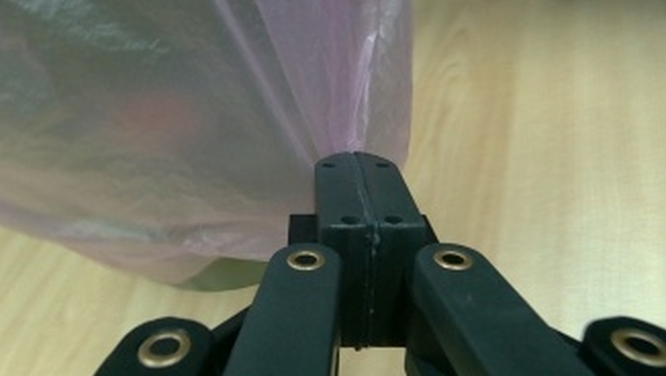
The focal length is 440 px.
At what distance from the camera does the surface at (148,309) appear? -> The camera is separated from the surface at (148,309) by 0.210 m.
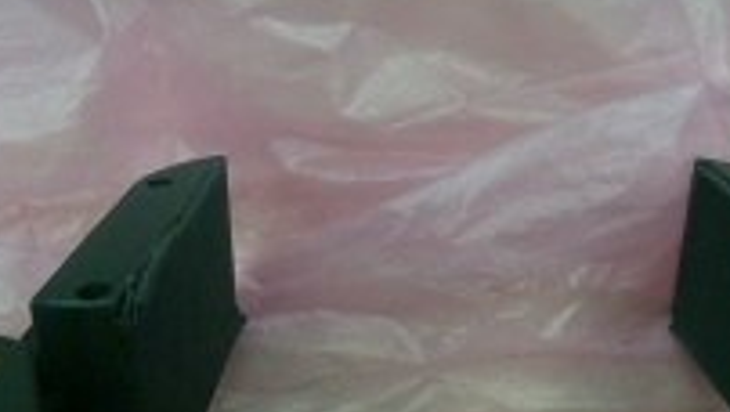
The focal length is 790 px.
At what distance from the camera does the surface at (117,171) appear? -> The camera is separated from the surface at (117,171) by 0.137 m.
